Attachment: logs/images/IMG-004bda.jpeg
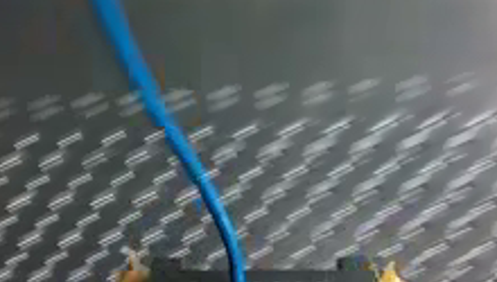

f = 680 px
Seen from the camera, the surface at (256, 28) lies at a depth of 0.283m.
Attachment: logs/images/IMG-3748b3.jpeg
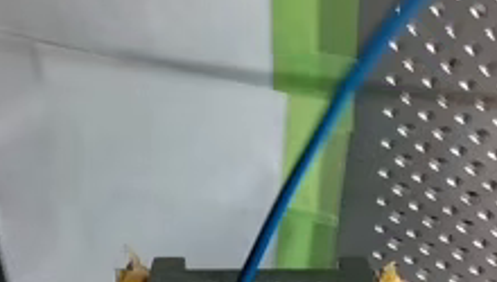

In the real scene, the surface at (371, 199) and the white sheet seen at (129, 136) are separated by 0.172m, point to point.
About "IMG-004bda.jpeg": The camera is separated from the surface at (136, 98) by 0.297m.
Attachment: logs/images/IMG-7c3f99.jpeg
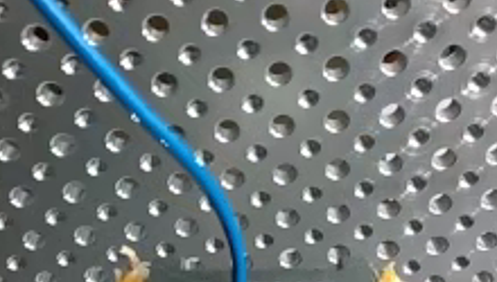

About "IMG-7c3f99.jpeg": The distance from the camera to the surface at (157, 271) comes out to 0.124m.
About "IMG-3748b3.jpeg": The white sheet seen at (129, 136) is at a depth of 0.474m.
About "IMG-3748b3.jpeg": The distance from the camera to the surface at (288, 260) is 0.463m.
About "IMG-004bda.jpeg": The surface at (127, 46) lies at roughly 0.289m from the camera.
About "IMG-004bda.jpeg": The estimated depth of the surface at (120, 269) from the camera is 0.324m.
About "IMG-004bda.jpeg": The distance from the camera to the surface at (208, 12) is 0.282m.
